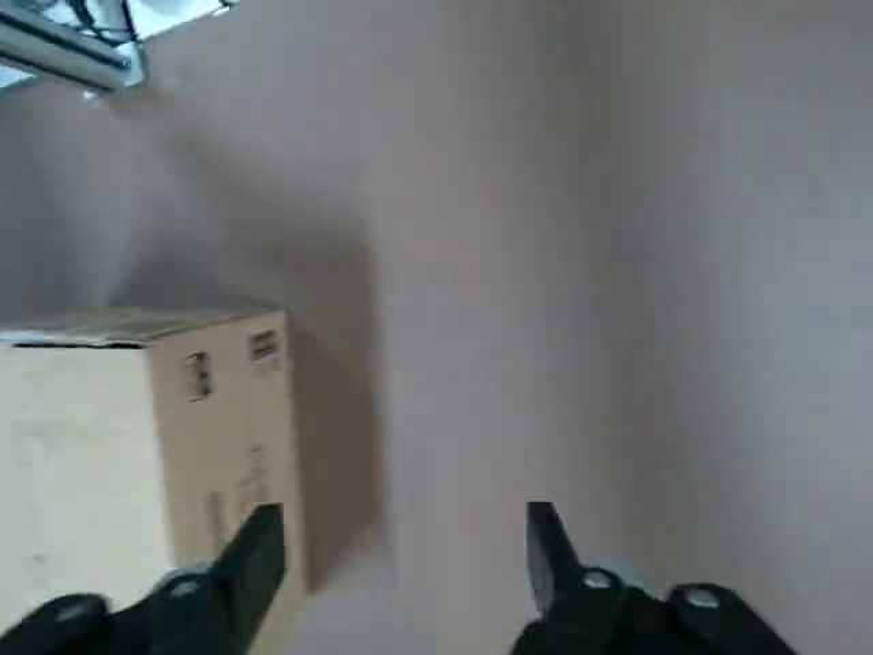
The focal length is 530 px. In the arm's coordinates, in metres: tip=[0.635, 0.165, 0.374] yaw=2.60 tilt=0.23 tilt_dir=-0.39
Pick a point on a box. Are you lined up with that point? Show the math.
Box: pixel (146, 422)
Spot straight below the gripper: (515, 330)
Offset right in the image: about -0.248 m
Offset up in the image: about -0.044 m
Image right, in the arm's axes = (cos(yaw), sin(yaw)) = (cos(2.60), sin(2.60)) = (-0.857, 0.516)
Image up, in the arm's axes = (-sin(yaw), cos(yaw)) = (-0.516, -0.857)
Move = offset right * image right + offset up * image up = -0.248 * (-0.857, 0.516) + (-0.044) * (-0.516, -0.857) = (0.235, -0.090) m
Target = tip + move = (0.635, 0.165) + (0.235, -0.090) = (0.870, 0.075) m
Length of the move = sqrt(0.235^2 + (-0.090)^2) = 0.252 m
Lined up (within 0.02 m)? 0.252 >= 0.02, so no
